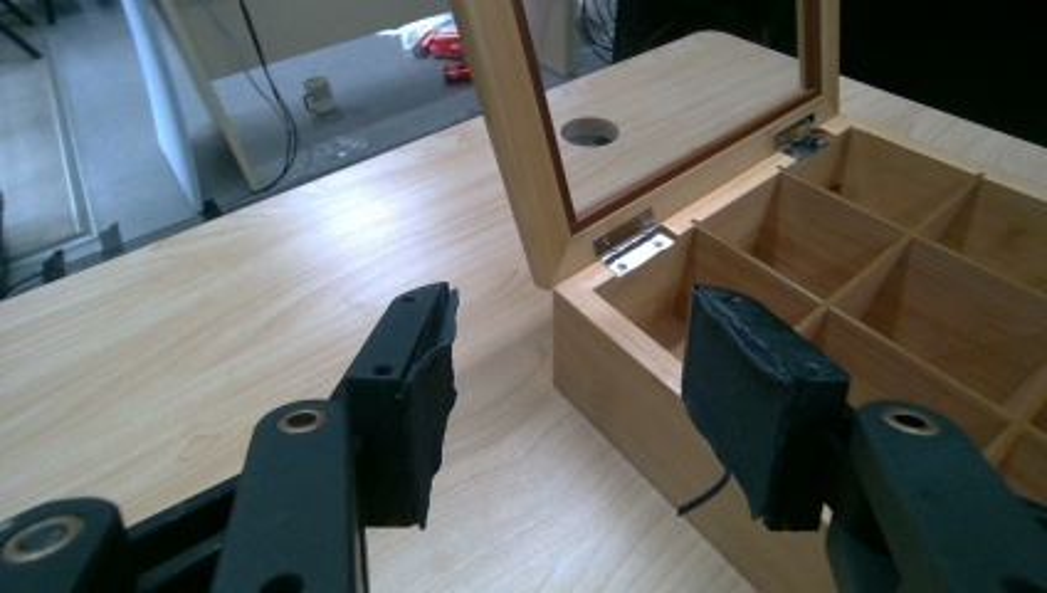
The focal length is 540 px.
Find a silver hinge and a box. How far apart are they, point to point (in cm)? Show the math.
Silver hinge: at (638, 240), depth ≈ 25.0 cm
Box: at (692, 176), depth ≈ 26.4 cm
Offset across the image ≈ 4.5 cm
Depth offset = 26.4 − 25.0 = 1.4 cm
Total distance = √(offset across the image² + depth offset²) = √(4.5² + 1.4²) = 4.7 cm
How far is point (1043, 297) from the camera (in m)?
0.21
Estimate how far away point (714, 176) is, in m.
0.27
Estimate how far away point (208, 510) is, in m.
0.07
